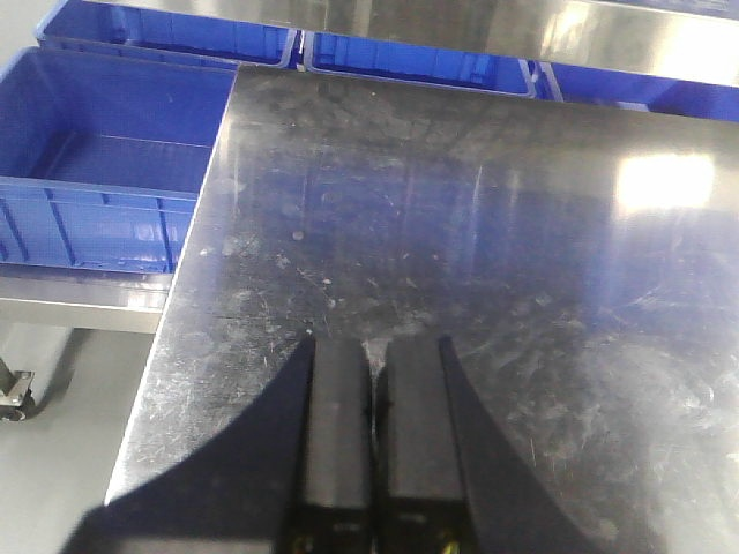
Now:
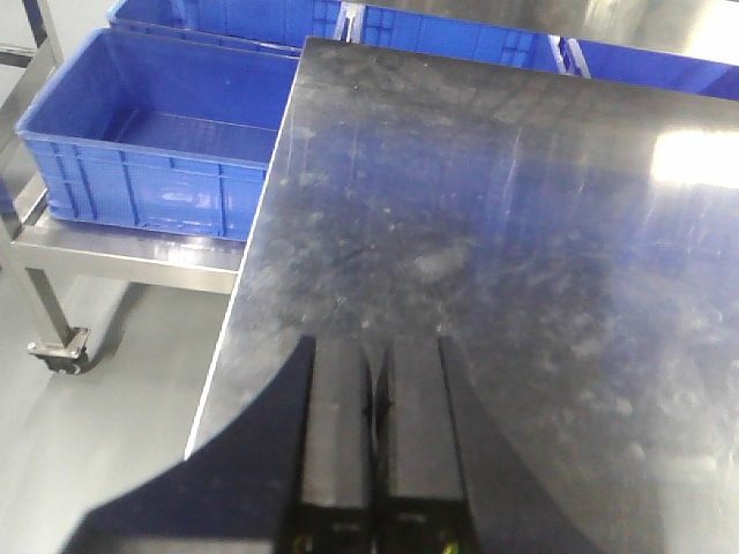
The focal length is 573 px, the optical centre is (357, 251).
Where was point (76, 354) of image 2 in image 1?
[19, 402]
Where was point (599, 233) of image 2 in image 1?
[571, 295]
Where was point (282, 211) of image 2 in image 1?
[201, 291]
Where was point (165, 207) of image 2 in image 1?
[102, 244]
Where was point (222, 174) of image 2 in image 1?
[162, 208]
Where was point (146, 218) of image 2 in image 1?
[82, 257]
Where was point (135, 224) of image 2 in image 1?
[71, 263]
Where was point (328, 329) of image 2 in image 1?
hidden
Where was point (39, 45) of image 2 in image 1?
out of view
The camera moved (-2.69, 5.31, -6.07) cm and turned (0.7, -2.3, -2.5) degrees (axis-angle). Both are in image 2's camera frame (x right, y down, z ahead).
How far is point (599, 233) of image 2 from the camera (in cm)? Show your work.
Same point in image 1: (571, 295)
Lens distortion: small
Corrected for the turn = (571, 295) rotated by (-0.7, 2.3, 2.5) degrees = (596, 313)
Shift in y = 313 - 233 = 80 px
Pixels from centre = 313 - 251 = 62 px
Depth = (focal length * move down - pixels from centre * move ahead) / shift = (573 * 5.31 - 62 * (-6.07)) / 80 = (3042.63 - (-376.34)) / 80 = 3418.97 / 80 = 42.7 cm
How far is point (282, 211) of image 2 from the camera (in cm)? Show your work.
Same point in image 1: (201, 291)
Lens distortion: small
Corrected for the turn = (201, 291) rotated by (-0.7, 2.3, 2.5) degrees = (224, 291)
Shift in y = 291 - 211 = 80 px
Pixels from centre = 291 - 251 = 40 px
Depth = (focal length * move down - pixels from centre * move ahead) / shift = (573 * 5.31 - 40 * (-6.07)) / 80 = (3042.63 - (-242.8)) / 80 = 3285.43 / 80 = 41.1 cm
